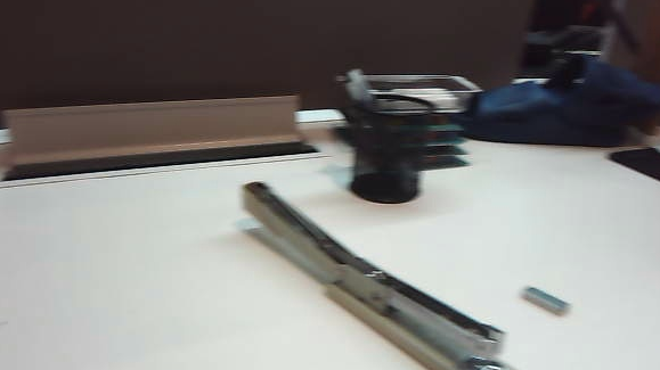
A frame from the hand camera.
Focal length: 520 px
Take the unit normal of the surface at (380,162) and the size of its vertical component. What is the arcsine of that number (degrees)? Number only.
4
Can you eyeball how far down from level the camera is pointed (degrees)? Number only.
23
